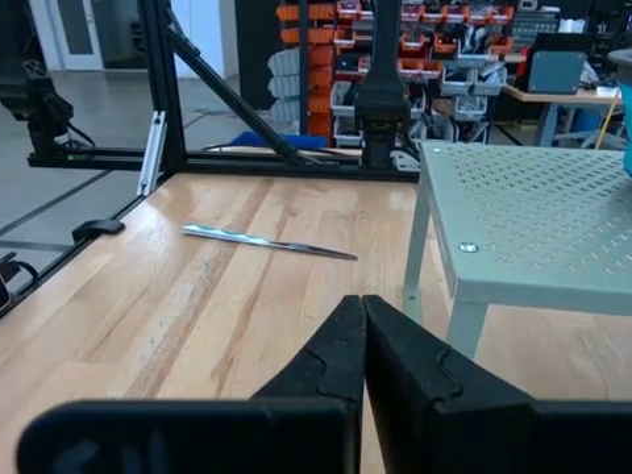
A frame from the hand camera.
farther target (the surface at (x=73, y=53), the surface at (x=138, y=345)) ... surface at (x=73, y=53)
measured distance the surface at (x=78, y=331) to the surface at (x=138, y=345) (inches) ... 2.5
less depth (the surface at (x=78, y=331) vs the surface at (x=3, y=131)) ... surface at (x=78, y=331)
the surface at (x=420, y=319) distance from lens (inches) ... 15.8
